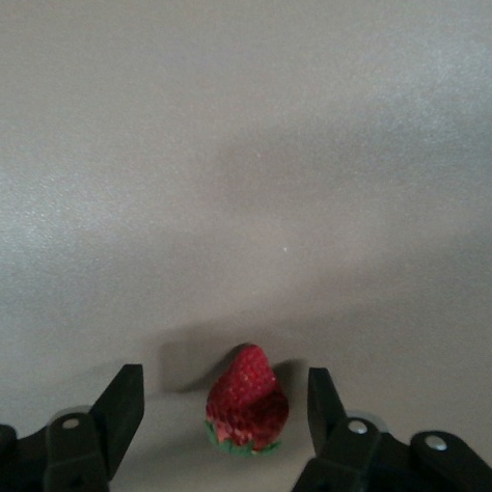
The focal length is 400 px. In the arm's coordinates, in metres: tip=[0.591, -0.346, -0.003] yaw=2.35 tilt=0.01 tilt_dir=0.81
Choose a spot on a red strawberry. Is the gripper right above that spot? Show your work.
Red strawberry: pixel (247, 401)
Going straight down, the gripper lands at: (225, 399)
Gap right in the image ~ 0.010 m
Gap up in the image ~ 0.007 m
Image right, in the arm's axes = (cos(yaw), sin(yaw)) = (cos(2.35), sin(2.35)) = (-0.703, 0.711)
Image up, in the arm's axes = (-sin(yaw), cos(yaw)) = (-0.711, -0.703)
Move = gap right * image right + gap up * image up = 0.010 * (-0.703, 0.711) + 0.007 * (-0.711, -0.703) = (-0.012, 0.002) m
Goal = tip + move = (0.591, -0.346) + (-0.012, 0.002) = (0.579, -0.344) m
Length of the move = sqrt((-0.012)**2 + 0.002**2) = 0.012 m
Lined up (within 0.02 m)? 0.012 < 0.02, so yes
